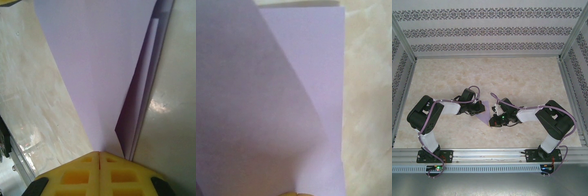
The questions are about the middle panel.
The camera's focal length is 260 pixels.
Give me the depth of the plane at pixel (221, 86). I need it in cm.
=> 6.6
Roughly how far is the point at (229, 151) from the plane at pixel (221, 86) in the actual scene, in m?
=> 0.018
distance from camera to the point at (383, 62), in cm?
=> 12.0
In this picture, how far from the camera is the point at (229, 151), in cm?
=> 7.0
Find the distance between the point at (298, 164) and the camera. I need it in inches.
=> 3.6
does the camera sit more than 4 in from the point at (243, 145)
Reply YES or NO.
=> NO
